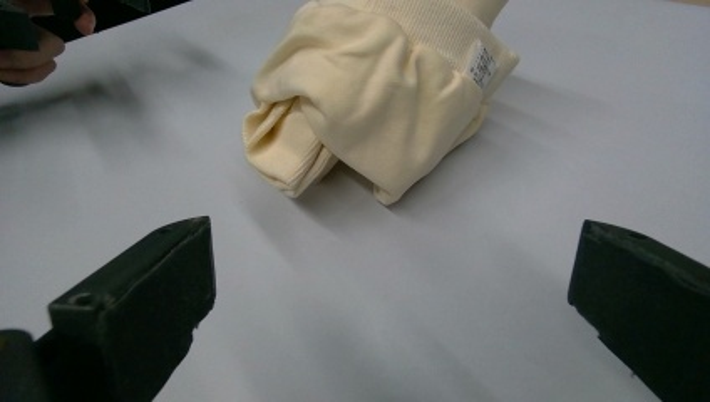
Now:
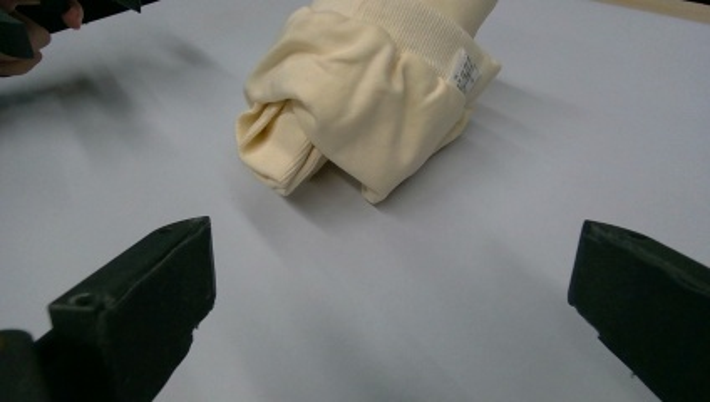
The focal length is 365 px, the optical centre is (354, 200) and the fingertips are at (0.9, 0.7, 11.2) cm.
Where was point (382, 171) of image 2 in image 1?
[395, 171]
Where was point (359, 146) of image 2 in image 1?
[370, 144]
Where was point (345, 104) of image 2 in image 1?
[356, 100]
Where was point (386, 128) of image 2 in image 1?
[399, 125]
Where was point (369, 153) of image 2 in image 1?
[381, 151]
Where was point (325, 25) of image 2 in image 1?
[334, 19]
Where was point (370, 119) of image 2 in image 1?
[382, 116]
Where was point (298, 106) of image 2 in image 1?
[307, 104]
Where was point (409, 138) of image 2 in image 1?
[423, 135]
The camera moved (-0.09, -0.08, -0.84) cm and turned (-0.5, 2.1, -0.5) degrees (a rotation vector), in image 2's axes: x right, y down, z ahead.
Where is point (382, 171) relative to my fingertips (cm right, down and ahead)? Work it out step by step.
Same point in image 1: (395, 171)
Lens distortion: small
Corrected for the turn = (395, 171) rotated by (0.5, -2.1, 0.5) degrees = (382, 168)
Disparity in y = 168 - 171 = -3 px, too small to triangulate
Estimated depth ≈ 17.6 cm
Right of the camera = (x - centre x) · depth / focal length = (382 - 354) · 17.6 / 365 = 1.4 cm
Down from the camera = (y - centre y) · depth / focal length = (171 - 200) · 17.6 / 365 = -1.4 cm
From the fingertips = (right, down, depth) - fingertips = (1.4, -1.4, 17.6) - (0.9, 0.7, 11.2) = (0.5, -2.1, 6.4) cm
If I closed now, would that point be between the fingertips? no
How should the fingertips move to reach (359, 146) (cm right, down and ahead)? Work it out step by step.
Same point in image 1: (370, 144)
Lens distortion: small
Corrected for the turn = (370, 144) rotated by (0.5, -2.1, 0.5) degrees = (357, 141)
Disparity in y = 141 - 146 = -5 px, too small to triangulate
Estimated depth ≈ 16.9 cm
Right of the camera = (x - centre x) · depth / focal length = (359 - 354) · 16.9 / 365 = 0.2 cm
Down from the camera = (y - centre y) · depth / focal length = (146 - 200) · 16.9 / 365 = -2.5 cm
From the fingertips = (right, down, depth) - fingertips = (0.2, -2.5, 16.9) - (0.9, 0.7, 11.2) = (-0.7, -3.2, 5.7) cm
If I closed now, would that point be between the fingertips? no
